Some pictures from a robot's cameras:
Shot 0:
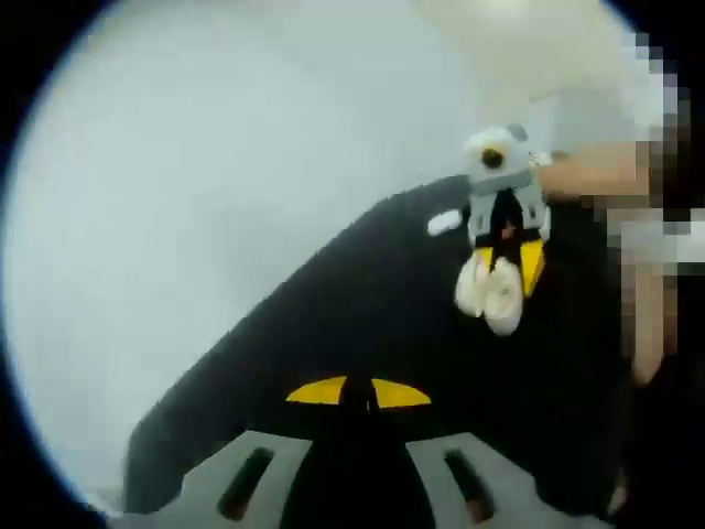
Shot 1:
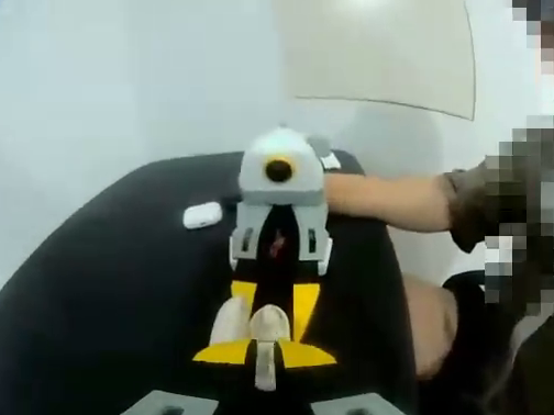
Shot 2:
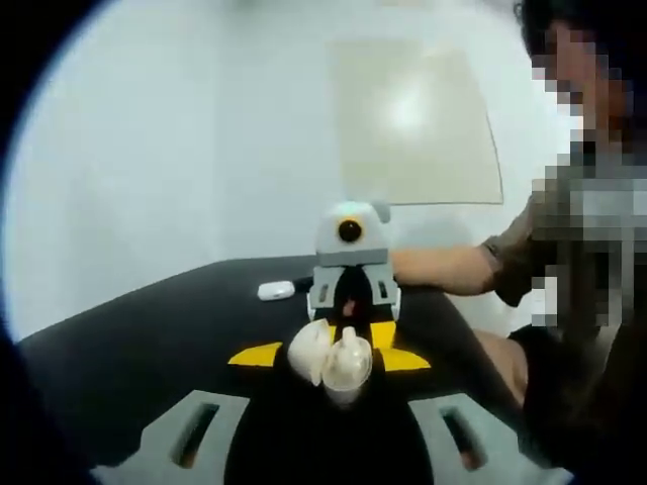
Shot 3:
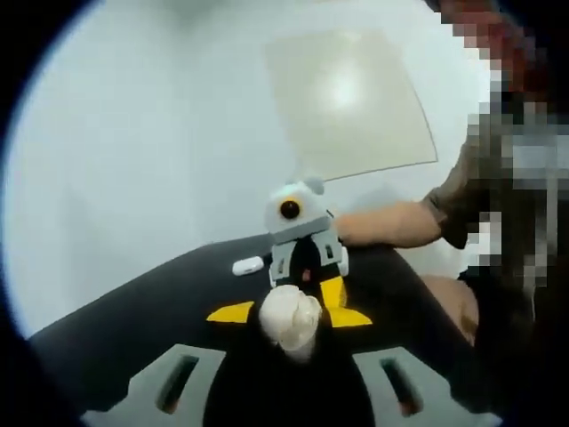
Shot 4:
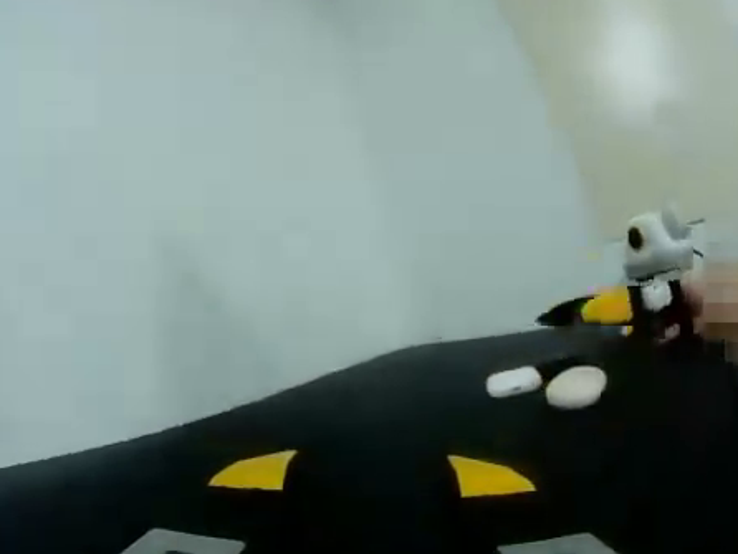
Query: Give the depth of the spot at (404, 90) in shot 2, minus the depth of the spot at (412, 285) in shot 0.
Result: 286 mm
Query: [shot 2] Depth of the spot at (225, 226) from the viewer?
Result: 774 mm
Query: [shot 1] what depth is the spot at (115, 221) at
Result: 367 mm
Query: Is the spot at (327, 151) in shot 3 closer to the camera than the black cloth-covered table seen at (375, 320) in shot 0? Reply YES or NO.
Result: NO
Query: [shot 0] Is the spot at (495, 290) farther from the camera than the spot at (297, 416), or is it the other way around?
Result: The spot at (495, 290)
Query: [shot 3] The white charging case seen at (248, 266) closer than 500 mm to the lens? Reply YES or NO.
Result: YES
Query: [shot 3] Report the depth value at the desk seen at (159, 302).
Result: 243 mm
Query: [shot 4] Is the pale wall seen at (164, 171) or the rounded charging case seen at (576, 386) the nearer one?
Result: The rounded charging case
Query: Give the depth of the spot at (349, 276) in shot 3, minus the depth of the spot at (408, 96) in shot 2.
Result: -344 mm
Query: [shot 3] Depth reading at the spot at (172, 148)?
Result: 680 mm
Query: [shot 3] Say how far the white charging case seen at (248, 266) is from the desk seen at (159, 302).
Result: 182 mm
